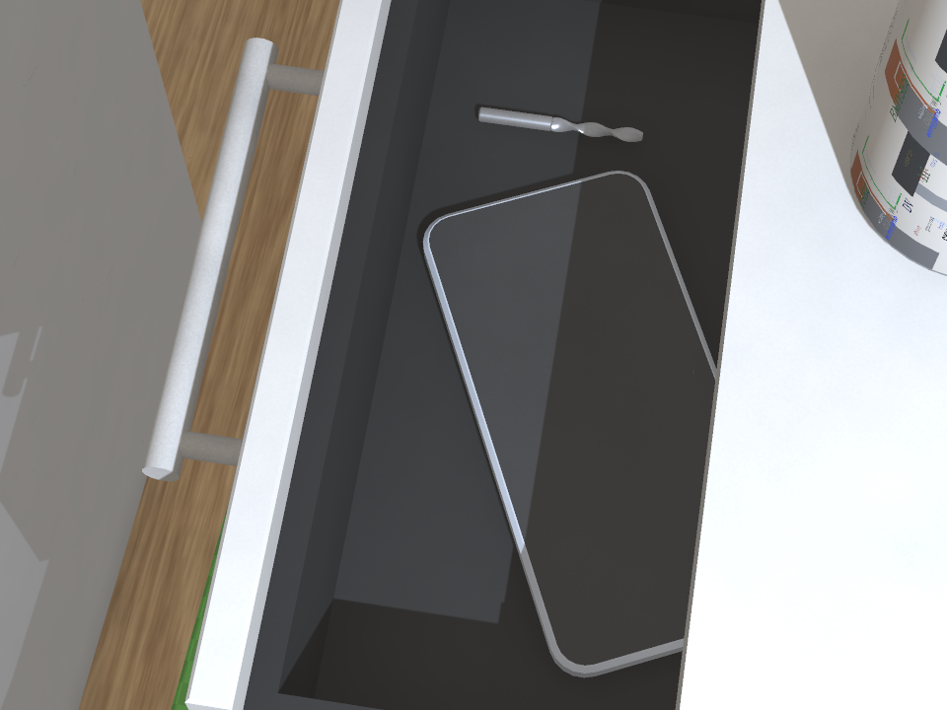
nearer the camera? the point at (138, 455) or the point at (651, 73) the point at (651, 73)
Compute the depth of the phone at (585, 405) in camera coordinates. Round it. 25 inches
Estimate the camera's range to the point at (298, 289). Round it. 22 inches
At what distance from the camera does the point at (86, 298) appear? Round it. 69 inches
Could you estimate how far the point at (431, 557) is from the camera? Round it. 24 inches
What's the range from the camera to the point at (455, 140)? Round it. 27 inches
